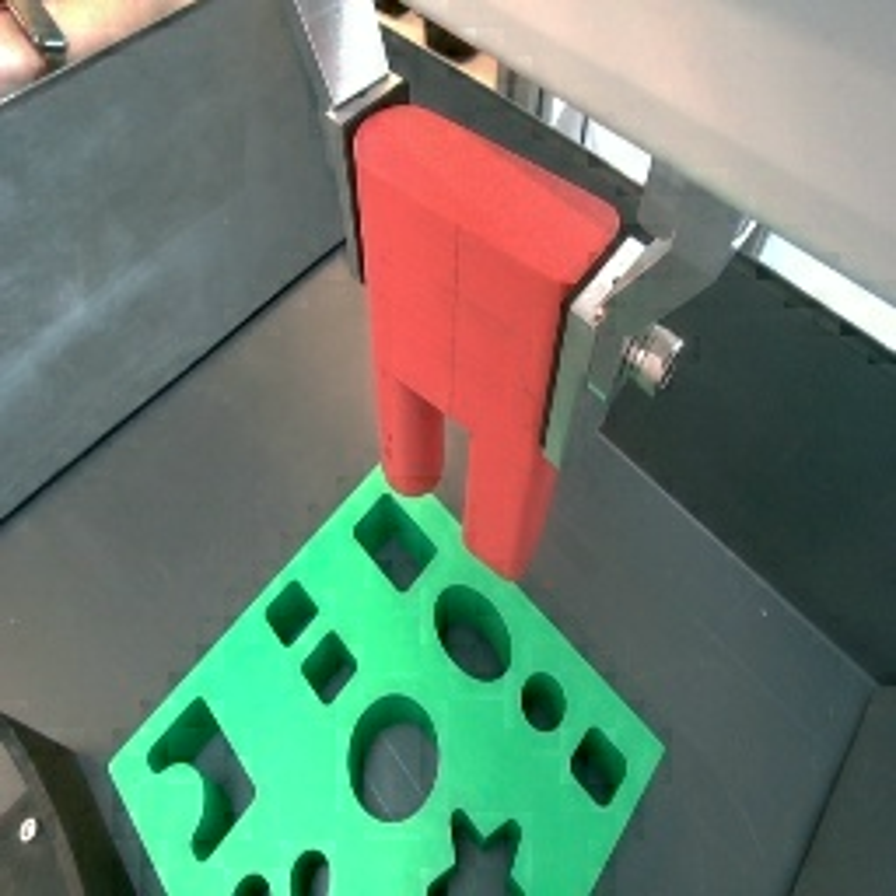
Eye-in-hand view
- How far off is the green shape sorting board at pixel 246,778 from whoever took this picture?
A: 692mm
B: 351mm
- B
